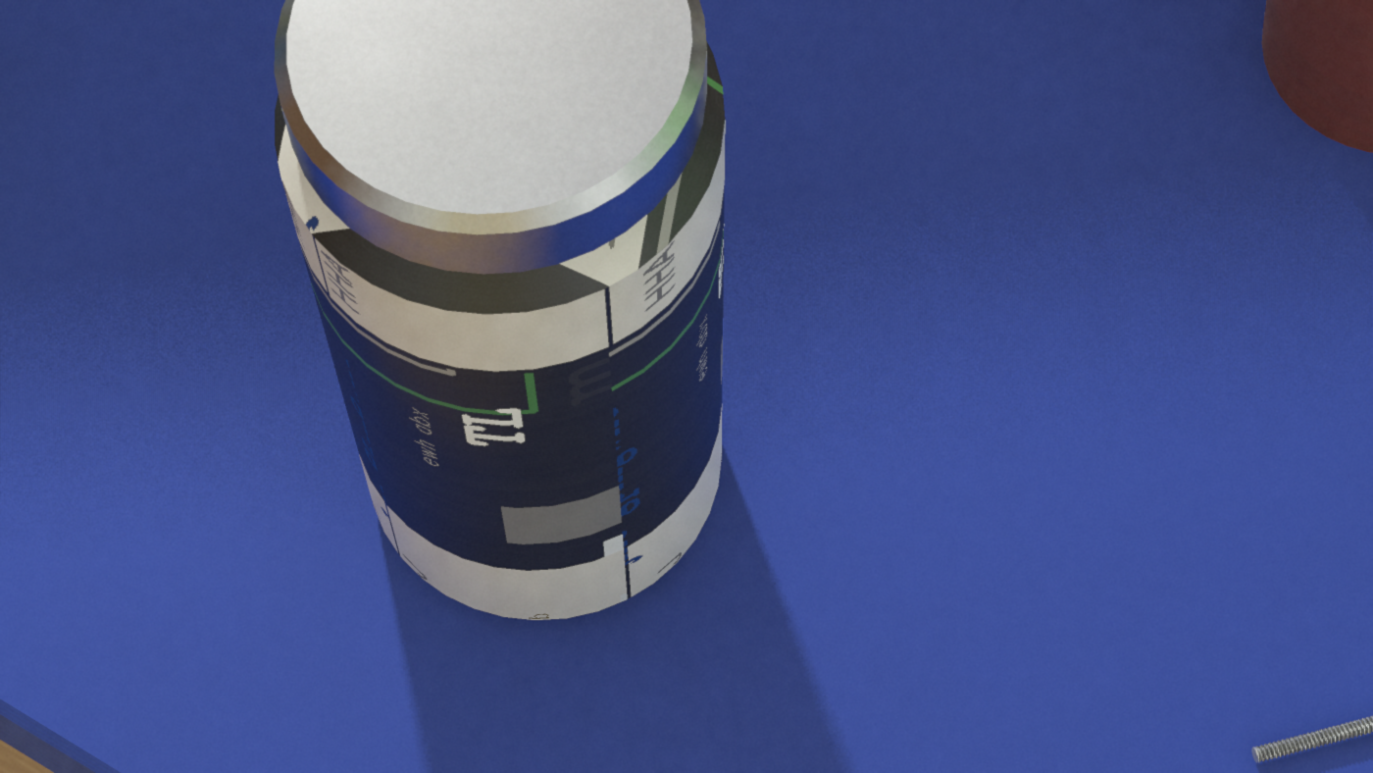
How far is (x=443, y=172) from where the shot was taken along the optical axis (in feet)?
1.177

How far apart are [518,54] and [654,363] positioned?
0.195 feet

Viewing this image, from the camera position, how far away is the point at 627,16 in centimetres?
37.0

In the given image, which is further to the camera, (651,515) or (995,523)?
(995,523)

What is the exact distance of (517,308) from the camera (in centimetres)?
37.2

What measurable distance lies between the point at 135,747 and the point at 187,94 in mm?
136

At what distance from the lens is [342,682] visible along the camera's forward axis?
47.9cm

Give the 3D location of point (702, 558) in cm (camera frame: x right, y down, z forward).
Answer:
(0.3, 3.1, 48.9)

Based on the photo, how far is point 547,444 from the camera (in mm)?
412

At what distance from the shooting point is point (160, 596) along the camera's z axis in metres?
0.487

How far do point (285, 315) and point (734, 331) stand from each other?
0.086m

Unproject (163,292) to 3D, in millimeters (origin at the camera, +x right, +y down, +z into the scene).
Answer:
(-100, -18, 514)

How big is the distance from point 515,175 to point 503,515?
3.62 inches

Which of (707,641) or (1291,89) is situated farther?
(1291,89)

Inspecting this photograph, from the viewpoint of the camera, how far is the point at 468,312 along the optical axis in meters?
0.372

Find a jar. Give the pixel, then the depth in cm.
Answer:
(517,280), 37.0 cm

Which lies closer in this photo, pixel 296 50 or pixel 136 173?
pixel 296 50

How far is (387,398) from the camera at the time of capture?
1.347 feet
